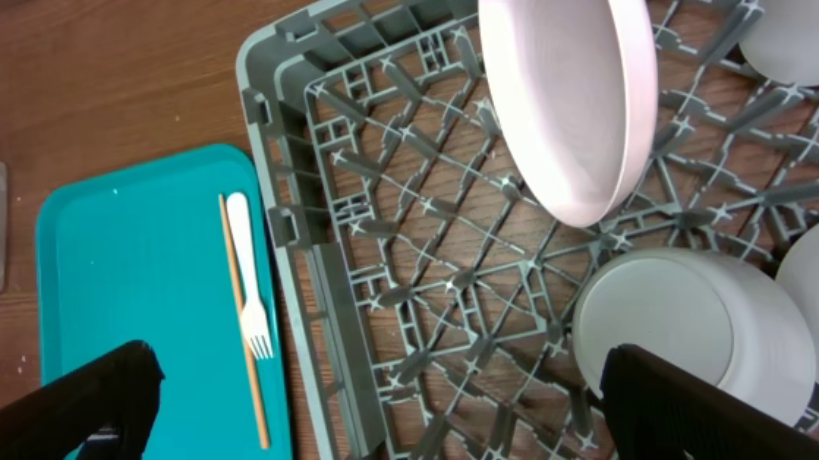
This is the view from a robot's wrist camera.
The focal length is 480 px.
The along-axis distance from the fingertips to the white plastic fork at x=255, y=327 works out to 274 mm.
The side offset from the fingertips to the white plastic fork works out to 116 mm to the left.
